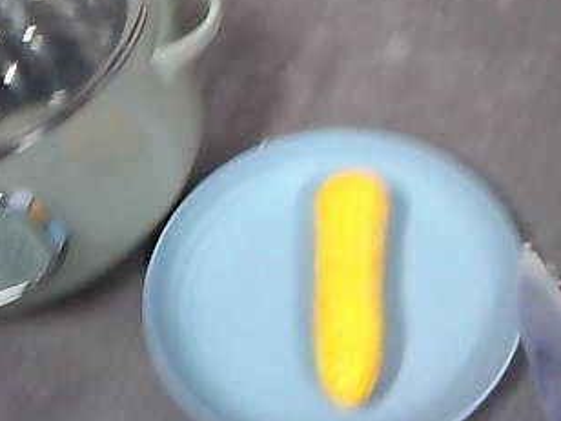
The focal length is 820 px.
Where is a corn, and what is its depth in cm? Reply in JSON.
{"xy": [354, 195], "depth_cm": 44.6}
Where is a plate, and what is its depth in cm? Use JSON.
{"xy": [232, 270], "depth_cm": 46.7}
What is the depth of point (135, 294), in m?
0.472
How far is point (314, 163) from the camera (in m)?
0.497
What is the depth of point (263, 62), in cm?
58.4
